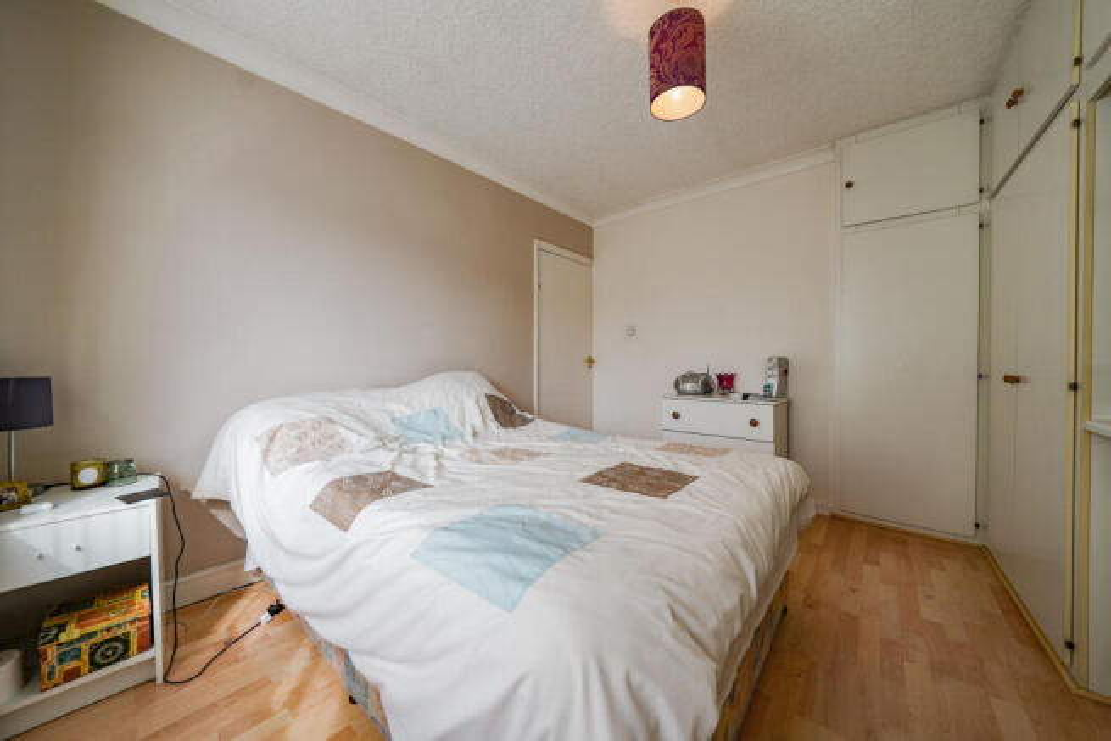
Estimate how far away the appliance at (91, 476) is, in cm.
134.9
